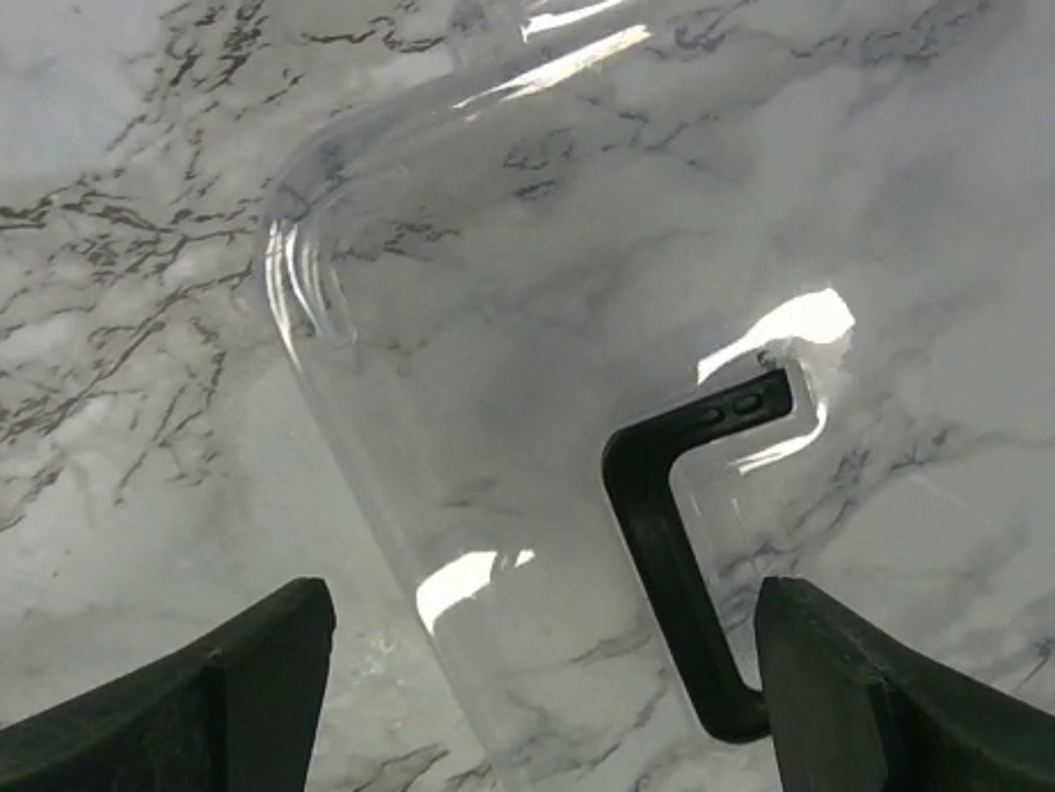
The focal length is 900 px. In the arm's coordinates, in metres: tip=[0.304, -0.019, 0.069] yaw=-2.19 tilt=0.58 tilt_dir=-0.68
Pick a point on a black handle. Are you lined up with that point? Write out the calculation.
Black handle: pixel (639, 456)
Going straight down, the gripper lands at: (540, 496)
Error right in the picture ≈ 0.020 m
Error up in the picture ≈ 0.015 m
Picture right, in the arm's axes = (cos(yaw), sin(yaw)) = (cos(-2.19), sin(-2.19)) = (-0.580, -0.814)
Picture up, in the arm's axes = (-sin(yaw), cos(yaw)) = (0.814, -0.580)
Move = error right × picture right + error up × picture up = 0.020 × (-0.580, -0.814) + 0.015 × (0.814, -0.580) = (0.001, -0.025) m
Target = tip + move = (0.304, -0.019) + (0.001, -0.025) = (0.305, -0.044) m
Length of the move = √(0.001² + (-0.025)²) = 0.025 m
Lined up (within 0.02 m)? 0.025 ≥ 0.02, so no
